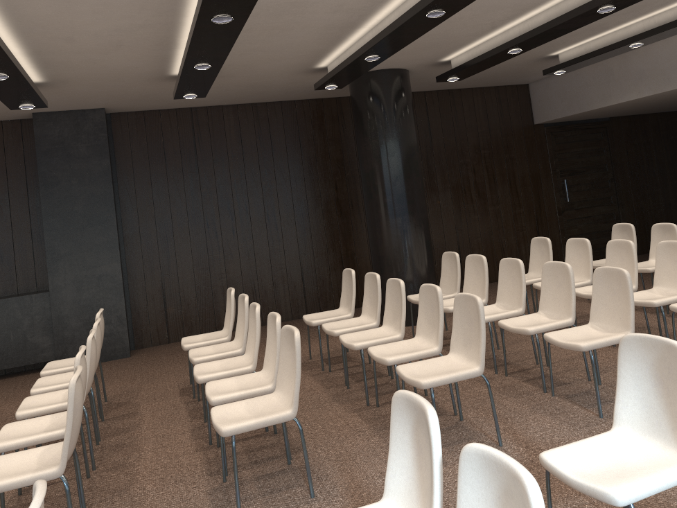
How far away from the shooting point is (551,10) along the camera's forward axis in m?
5.38

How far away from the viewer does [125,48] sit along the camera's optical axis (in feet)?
16.6

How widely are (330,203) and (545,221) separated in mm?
3755

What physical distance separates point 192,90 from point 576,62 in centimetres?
464

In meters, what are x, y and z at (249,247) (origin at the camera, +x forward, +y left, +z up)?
(8.63, 1.25, 0.09)

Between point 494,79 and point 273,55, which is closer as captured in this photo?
point 273,55

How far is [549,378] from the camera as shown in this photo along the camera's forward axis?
16.7 ft

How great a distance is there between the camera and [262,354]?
7095mm

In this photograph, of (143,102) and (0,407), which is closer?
(0,407)

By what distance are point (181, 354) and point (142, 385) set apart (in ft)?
3.92

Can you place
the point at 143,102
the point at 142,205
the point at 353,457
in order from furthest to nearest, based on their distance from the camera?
the point at 142,205
the point at 143,102
the point at 353,457

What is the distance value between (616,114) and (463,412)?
7.43 m

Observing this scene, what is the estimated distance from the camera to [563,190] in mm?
10294

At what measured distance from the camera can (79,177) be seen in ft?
24.6

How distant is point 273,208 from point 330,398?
398 centimetres

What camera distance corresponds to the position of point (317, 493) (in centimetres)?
368

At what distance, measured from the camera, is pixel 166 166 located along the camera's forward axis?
26.9 feet

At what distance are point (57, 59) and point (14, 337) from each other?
3.81m

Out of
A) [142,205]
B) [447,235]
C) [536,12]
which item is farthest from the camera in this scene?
[447,235]

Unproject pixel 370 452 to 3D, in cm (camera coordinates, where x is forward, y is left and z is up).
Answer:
(412, -20, -126)

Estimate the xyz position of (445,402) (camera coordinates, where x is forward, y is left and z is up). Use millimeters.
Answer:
(4846, -817, -1112)

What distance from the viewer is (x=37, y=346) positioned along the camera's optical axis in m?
7.53

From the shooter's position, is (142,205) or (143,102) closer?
(143,102)
